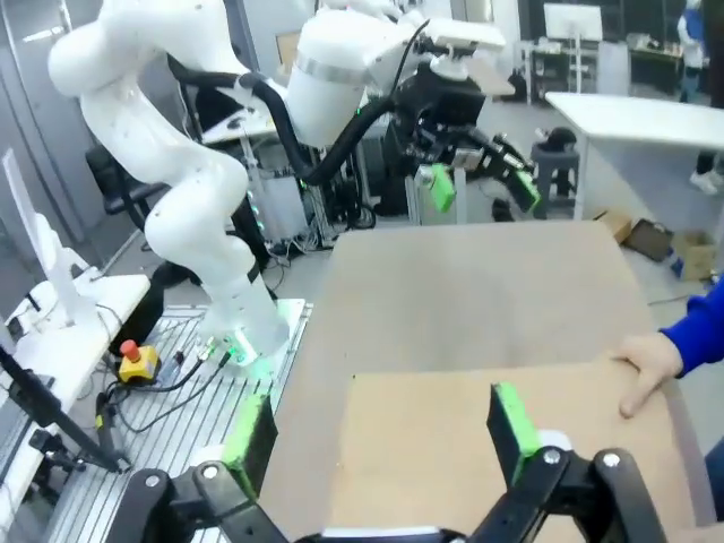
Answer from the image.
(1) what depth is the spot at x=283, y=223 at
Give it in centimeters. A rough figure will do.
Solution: approximately 244 centimeters
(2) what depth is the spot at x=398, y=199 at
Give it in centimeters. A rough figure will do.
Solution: approximately 234 centimeters
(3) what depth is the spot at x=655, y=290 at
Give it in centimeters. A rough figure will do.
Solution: approximately 171 centimeters
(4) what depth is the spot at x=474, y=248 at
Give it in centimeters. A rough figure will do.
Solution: approximately 78 centimeters
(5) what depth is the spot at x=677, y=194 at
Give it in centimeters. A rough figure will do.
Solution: approximately 248 centimeters
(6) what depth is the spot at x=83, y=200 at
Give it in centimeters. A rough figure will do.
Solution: approximately 268 centimeters
